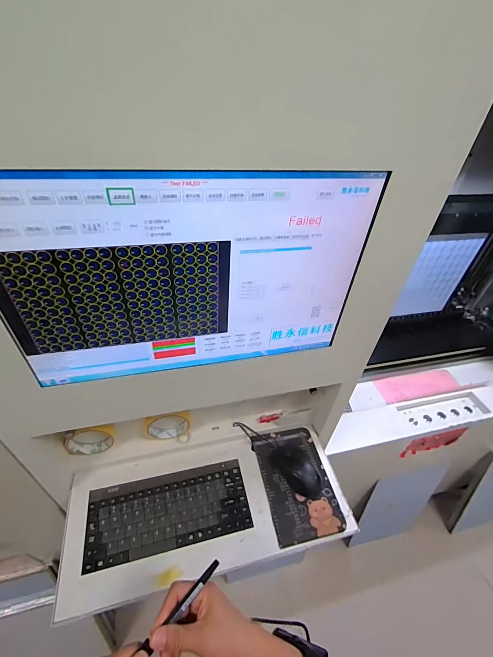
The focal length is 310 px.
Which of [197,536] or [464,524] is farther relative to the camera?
[464,524]

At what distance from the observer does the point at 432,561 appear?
1343mm

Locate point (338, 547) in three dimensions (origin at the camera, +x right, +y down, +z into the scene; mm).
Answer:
(368, 882, 1233)

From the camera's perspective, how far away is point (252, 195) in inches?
11.94

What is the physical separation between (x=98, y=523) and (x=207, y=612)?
27.4cm

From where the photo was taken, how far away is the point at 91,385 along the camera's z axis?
67.7 cm

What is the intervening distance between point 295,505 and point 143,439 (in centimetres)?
31.7

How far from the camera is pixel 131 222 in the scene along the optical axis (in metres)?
0.29

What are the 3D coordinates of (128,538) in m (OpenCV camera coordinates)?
(-0.198, 0.352, 0.513)

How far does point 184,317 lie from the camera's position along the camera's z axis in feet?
1.24

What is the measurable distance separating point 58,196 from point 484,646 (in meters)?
1.88

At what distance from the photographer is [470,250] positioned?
3.085 ft

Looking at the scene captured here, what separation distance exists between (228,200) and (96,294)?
0.565 feet

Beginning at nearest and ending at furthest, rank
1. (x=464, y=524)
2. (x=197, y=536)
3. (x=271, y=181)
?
(x=271, y=181) → (x=197, y=536) → (x=464, y=524)

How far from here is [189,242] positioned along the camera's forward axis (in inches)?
12.54

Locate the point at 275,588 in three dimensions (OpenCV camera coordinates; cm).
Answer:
(11.1, 97.9, 115.6)

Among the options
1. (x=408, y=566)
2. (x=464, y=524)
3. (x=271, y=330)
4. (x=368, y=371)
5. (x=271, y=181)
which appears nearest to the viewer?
(x=271, y=181)

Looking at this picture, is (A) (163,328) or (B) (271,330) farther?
(B) (271,330)

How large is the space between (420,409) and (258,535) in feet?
2.15

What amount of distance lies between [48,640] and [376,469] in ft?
3.65

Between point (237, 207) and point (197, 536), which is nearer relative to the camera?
point (237, 207)

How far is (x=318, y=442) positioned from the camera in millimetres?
657

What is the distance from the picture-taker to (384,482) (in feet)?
3.78
